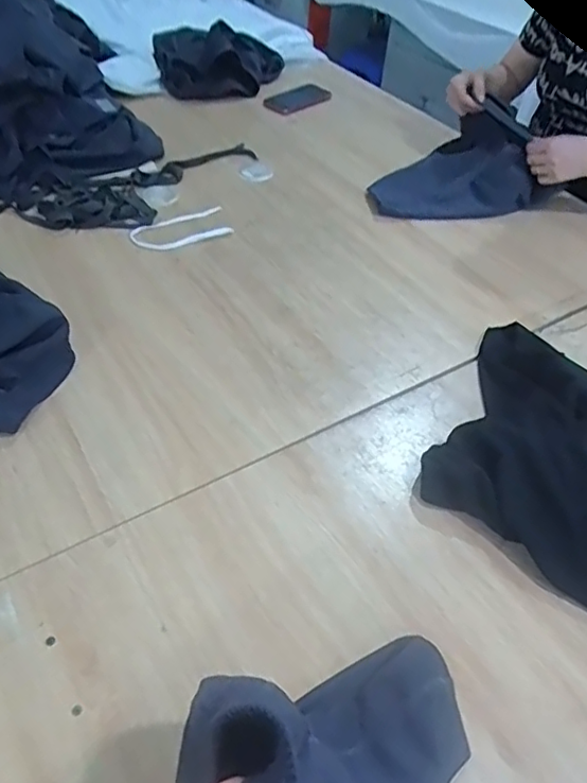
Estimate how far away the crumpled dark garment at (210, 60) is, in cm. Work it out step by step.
Endpoints: (156, 65), (282, 58)
True size ≈ 29.2 cm
Apparent size = sqrt((282 - 156)^2 + (65 - 58)^2) = 126 px
Focal length ≈ 610 px
Distance = focal length * true size / apparent size = 610 * 29.2 / 126 = 141.4 cm
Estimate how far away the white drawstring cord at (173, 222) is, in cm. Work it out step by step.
Endpoints: (128, 236), (221, 210)
True size ≈ 16.1 cm
Apparent size = sqrt((221 - 128)^2 + (236 - 210)^2) = 97 px
Distance = focal length * true size / apparent size = 610 * 16.1 / 97 = 101.2 cm
